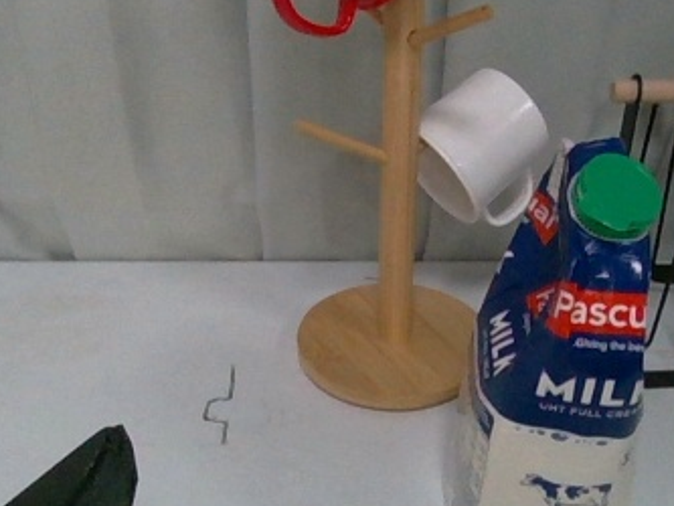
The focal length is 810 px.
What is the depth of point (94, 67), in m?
0.511
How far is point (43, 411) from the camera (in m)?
0.481
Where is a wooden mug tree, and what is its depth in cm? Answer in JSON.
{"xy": [383, 345], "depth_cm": 52.0}
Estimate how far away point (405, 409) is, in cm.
48.5
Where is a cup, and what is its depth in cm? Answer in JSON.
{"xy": [486, 130], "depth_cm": 46.3}
